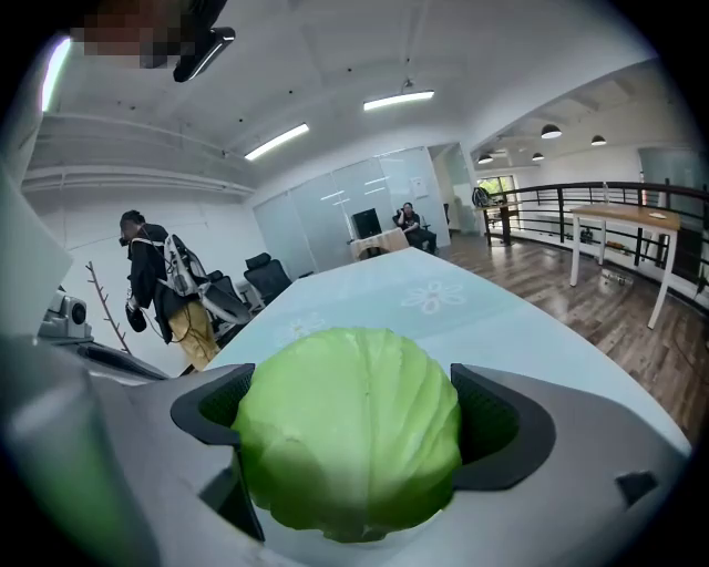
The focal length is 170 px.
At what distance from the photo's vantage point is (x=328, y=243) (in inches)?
146.08

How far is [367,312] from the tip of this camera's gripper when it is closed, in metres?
0.320

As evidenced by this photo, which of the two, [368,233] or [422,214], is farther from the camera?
[422,214]

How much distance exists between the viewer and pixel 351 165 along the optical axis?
3101 mm

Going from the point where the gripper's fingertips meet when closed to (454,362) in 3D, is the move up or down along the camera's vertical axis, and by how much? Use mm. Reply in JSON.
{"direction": "down", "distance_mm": 58}

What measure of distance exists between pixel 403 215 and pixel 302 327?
10.462 ft

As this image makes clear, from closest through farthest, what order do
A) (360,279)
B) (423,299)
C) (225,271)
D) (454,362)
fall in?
(454,362), (423,299), (360,279), (225,271)

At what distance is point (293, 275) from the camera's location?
405.9cm

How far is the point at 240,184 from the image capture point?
3177 mm

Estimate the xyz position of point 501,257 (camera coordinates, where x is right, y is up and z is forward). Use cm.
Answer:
(225.6, 41.1, 201.7)

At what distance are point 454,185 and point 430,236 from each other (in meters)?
2.057

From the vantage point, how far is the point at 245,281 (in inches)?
117.05

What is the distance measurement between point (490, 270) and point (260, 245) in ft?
14.926

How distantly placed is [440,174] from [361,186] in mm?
2284

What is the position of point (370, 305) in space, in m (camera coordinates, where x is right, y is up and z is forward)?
(0.053, -0.057, 0.461)

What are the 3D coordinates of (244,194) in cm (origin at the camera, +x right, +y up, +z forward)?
(-248.1, 209.6, 322.5)

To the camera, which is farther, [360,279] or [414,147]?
[414,147]

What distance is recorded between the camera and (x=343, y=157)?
3.048 meters

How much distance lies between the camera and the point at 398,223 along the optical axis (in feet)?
10.094

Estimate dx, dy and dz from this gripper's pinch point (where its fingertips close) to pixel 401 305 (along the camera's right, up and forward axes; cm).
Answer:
(13.1, 0.2, 29.8)

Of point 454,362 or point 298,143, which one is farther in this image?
point 298,143

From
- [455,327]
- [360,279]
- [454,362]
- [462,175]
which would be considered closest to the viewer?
[454,362]

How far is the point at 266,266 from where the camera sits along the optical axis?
6.530ft

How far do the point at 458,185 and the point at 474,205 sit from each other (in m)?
1.493

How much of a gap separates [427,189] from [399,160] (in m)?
0.868

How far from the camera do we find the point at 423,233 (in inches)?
115.43

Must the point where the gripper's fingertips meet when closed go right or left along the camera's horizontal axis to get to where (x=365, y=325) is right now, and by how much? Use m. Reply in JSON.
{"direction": "right", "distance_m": 0.038}
